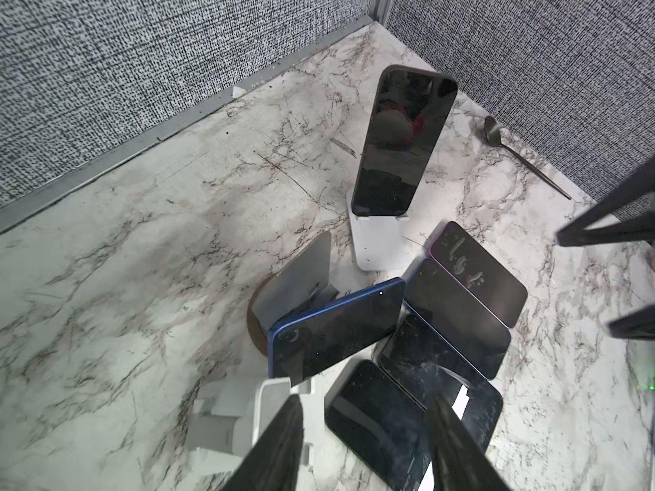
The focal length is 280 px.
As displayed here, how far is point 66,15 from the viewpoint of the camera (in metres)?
0.28

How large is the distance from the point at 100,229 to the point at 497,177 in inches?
21.17

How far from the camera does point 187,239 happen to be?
0.32 metres

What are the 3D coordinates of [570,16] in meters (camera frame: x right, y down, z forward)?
(0.388, -0.345, 0.399)

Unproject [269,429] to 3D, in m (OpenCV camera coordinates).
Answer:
(-0.015, 0.047, 0.077)

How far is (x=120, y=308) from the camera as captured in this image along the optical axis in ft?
0.94

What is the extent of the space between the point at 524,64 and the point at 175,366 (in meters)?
0.69

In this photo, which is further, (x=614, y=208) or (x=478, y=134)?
(x=478, y=134)

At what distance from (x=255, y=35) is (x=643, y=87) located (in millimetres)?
612

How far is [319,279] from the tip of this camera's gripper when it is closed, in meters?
0.14

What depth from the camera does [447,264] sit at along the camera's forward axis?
1.128 ft

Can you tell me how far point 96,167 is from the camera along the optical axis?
1.150ft

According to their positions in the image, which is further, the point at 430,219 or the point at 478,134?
the point at 478,134

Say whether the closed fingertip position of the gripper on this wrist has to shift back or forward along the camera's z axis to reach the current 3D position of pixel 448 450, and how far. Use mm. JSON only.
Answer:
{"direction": "back", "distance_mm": 28}

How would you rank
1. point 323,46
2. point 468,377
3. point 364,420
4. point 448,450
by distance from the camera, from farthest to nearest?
1. point 323,46
2. point 468,377
3. point 364,420
4. point 448,450

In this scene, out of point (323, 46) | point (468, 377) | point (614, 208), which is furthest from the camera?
point (323, 46)

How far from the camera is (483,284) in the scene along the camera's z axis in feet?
1.12

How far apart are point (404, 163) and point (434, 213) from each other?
0.14m

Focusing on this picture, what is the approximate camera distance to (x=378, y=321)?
0.28 metres

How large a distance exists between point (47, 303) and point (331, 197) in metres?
0.29

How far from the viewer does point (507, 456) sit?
0.27m

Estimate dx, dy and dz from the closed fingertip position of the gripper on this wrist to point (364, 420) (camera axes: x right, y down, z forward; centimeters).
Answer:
(2.5, 10.8, 17.2)

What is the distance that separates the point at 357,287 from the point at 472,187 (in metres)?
0.26

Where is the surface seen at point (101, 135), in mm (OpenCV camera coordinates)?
(-256, -118, 358)

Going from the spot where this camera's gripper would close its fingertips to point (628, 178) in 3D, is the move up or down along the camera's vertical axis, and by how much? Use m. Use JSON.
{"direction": "up", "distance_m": 0.096}

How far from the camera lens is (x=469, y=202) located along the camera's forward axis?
404 mm
